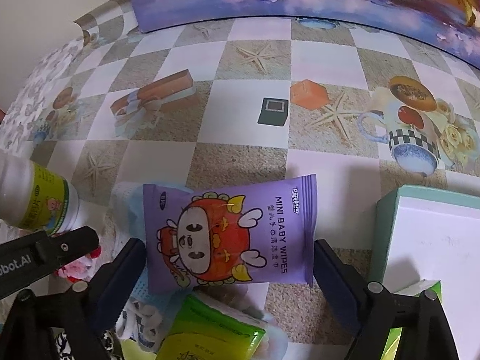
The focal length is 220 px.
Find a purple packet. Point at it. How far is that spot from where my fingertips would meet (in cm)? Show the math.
Where the fingertips would meet: at (226, 238), depth ≈ 12.9 cm
Purple packet: at (252, 232), depth ≈ 10.6 cm
Forward = object depth - fingertip depth = 10.6 - 12.9 = -2.3 cm
Right of the fingertips ≈ 1.2 cm
Down from the fingertips ≈ -1.0 cm
Distance = √(forward² + right² + down²) = √((-2.3)² + 1.2² + (-1.0)²) = 2.8 cm
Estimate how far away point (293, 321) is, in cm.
10.6
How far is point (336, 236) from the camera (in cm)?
11.7
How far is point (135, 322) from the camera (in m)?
0.124
